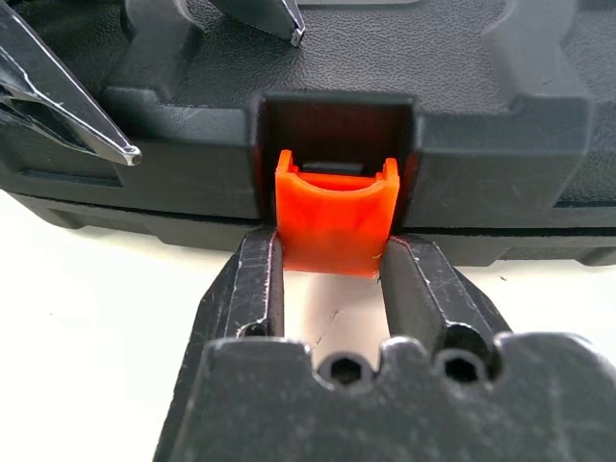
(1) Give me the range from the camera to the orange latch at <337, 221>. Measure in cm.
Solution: 8.6 centimeters
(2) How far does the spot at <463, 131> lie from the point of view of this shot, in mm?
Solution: 79 millimeters
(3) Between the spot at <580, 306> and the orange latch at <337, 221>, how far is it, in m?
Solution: 0.088 meters
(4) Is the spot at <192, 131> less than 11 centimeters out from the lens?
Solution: yes
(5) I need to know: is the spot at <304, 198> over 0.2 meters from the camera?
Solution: no
